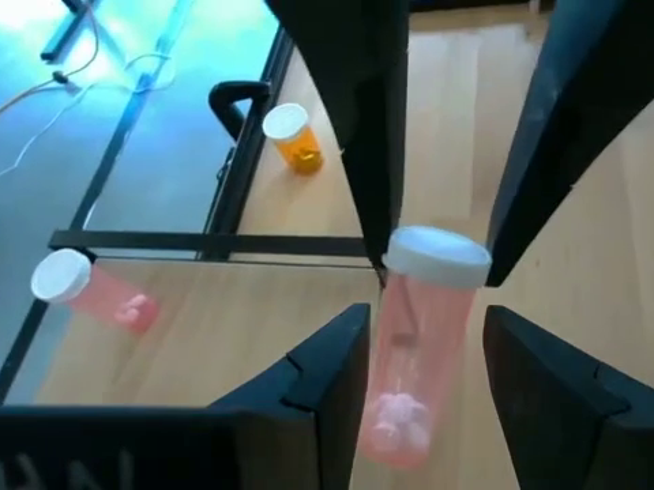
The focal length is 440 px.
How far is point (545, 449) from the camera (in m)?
0.074
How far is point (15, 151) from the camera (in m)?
2.023
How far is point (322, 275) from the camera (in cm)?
26.2
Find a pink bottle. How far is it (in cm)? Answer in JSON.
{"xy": [68, 281], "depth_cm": 21.3}
